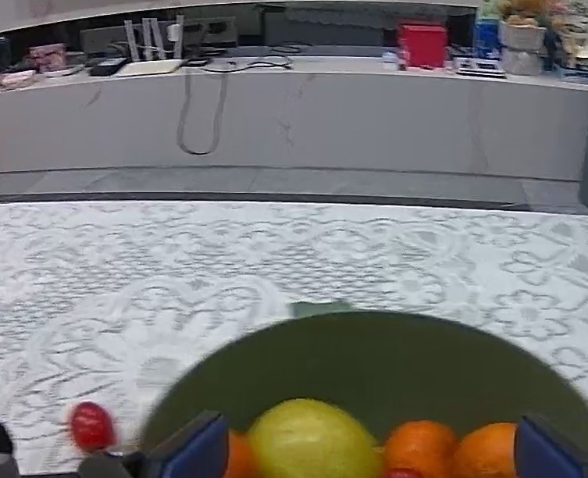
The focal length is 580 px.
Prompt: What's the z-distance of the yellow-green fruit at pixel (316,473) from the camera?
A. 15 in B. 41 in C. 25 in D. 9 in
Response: D

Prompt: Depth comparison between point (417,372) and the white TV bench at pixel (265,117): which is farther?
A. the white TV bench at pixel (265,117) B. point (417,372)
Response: A

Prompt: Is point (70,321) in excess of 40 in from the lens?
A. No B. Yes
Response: A

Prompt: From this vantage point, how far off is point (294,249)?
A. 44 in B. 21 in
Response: B

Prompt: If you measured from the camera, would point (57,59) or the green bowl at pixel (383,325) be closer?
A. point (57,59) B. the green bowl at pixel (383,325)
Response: B

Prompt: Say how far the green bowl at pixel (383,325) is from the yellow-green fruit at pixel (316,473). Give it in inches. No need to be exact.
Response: 3 in

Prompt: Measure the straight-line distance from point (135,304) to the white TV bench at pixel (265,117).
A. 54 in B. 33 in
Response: A

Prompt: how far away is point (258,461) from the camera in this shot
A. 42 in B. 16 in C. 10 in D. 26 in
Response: C

